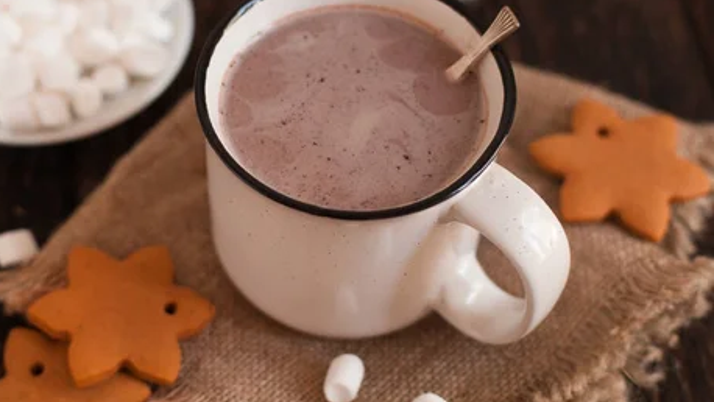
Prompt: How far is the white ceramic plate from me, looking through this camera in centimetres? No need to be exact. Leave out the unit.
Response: 57

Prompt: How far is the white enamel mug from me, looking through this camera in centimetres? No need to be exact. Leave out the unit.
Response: 48

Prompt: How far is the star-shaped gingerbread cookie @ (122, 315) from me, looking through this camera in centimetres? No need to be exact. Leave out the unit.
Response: 52

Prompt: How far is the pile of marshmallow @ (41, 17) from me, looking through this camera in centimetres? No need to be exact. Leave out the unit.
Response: 60

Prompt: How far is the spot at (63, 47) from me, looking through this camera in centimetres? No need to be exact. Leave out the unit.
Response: 60

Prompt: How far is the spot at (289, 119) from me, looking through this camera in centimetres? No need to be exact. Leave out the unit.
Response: 50

